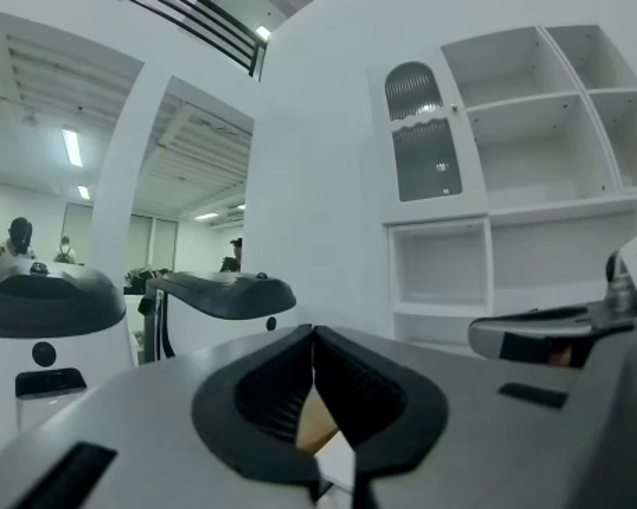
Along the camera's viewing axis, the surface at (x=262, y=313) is seventy-four centimetres out.
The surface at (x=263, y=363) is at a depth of eight centimetres.
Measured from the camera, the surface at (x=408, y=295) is seventy-nine centimetres away.
